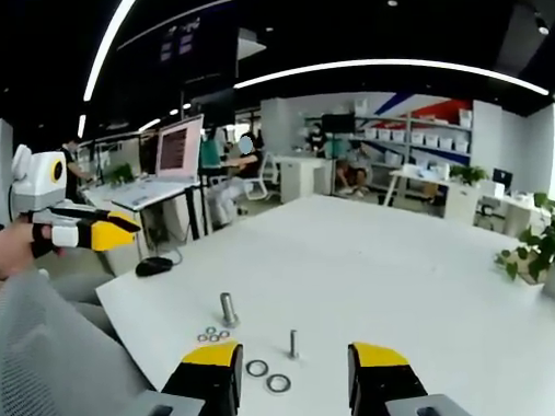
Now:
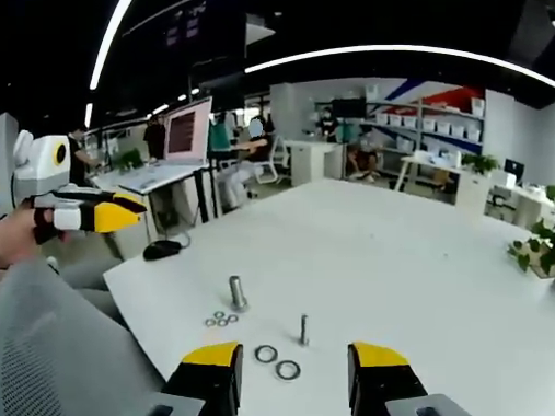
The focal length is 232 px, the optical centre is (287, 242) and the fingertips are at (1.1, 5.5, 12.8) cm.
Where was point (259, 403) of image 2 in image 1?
[253, 414]
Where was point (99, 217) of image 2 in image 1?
[95, 236]
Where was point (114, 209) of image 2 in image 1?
[110, 228]
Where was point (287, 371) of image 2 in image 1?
[278, 384]
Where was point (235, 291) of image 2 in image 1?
[226, 308]
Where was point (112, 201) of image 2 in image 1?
[107, 220]
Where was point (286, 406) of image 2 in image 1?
out of view
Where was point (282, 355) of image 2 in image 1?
[273, 369]
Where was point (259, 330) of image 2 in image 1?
[250, 345]
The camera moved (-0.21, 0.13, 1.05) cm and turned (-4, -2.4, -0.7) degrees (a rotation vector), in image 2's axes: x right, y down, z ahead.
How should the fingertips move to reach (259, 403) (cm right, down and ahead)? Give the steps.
Match in image 1: (253, 414)
Lens distortion: too large to triangulate
Depth by eye ~ 23.7 cm
Right of the camera ~ -3.4 cm
Down from the camera ~ 20.0 cm
From the fingertips = (right, down, depth) - fingertips = (-3.4, 20.0, 23.7) - (1.1, 5.5, 12.8) = (-4.5, 14.5, 10.9) cm
Between the fingers? no
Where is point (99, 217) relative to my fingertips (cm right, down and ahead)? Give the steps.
Match in image 1: (95, 236)
Lens distortion: too large to triangulate
Depth by eye ~ 18.1 cm
Right of the camera ~ -19.6 cm
Down from the camera ~ -2.6 cm
From the fingertips = (right, down, depth) - fingertips = (-19.6, -2.6, 18.1) - (1.1, 5.5, 12.8) = (-20.7, -8.1, 5.3) cm
Between the fingers? no
